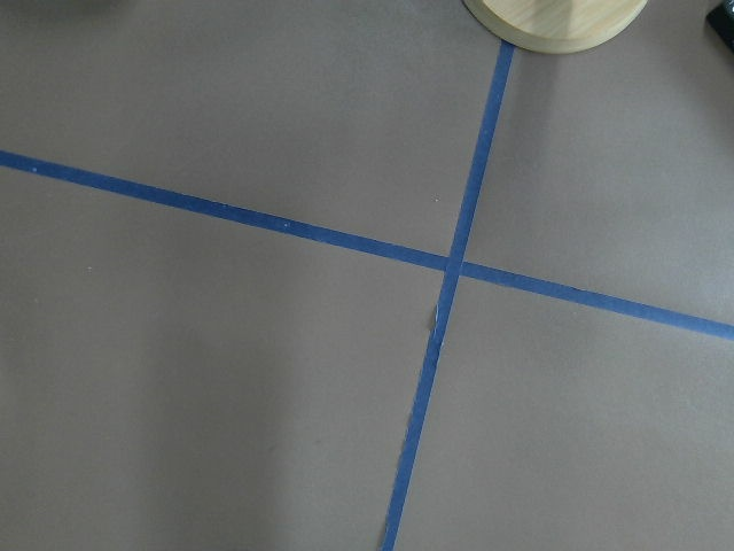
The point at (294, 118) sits 36.0 cm from the camera.
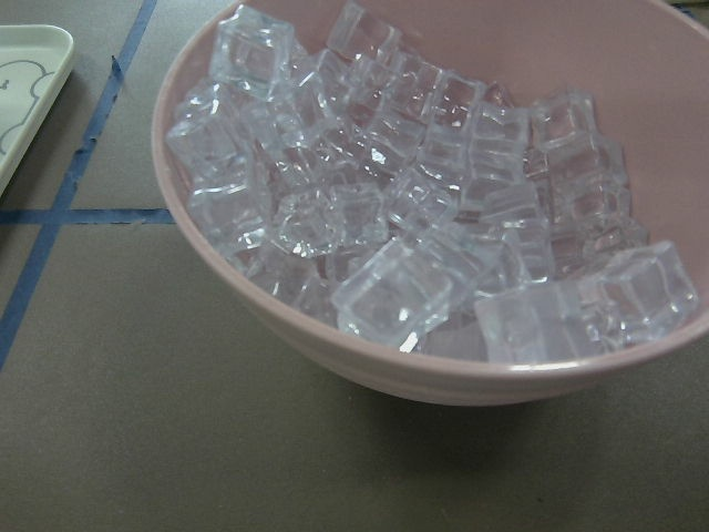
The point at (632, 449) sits 19.8 cm from the camera.
